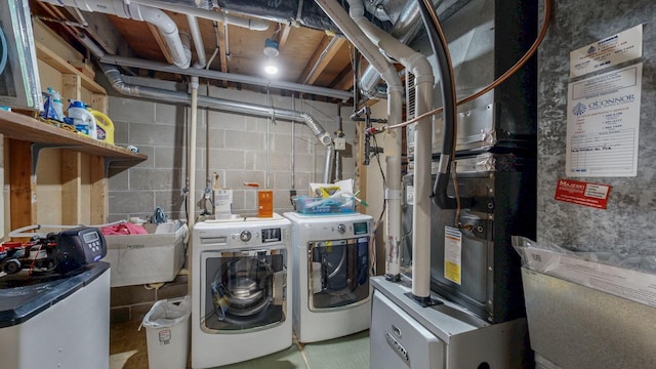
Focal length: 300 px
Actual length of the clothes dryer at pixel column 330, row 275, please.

1.04 m

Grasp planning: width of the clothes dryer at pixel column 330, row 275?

0.64 m

